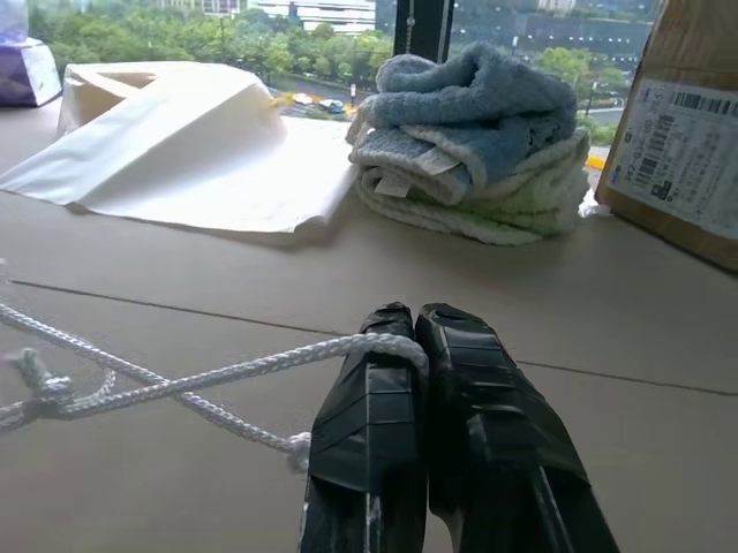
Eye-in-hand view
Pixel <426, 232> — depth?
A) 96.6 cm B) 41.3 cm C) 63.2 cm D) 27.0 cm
D
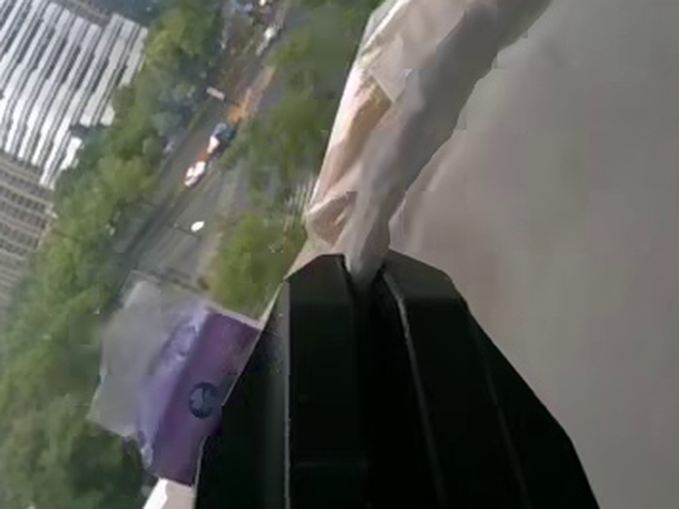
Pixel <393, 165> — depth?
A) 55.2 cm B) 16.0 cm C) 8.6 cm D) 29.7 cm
C
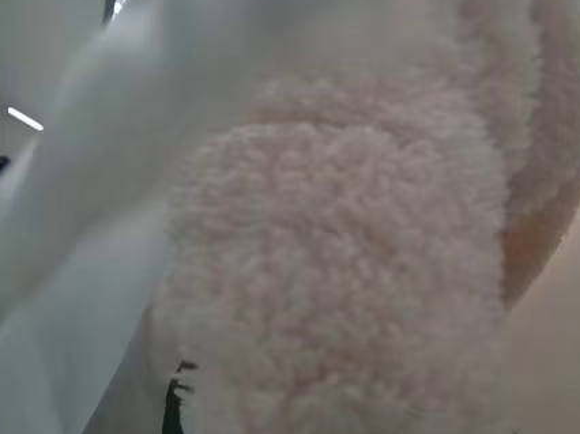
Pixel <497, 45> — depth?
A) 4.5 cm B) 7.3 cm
B
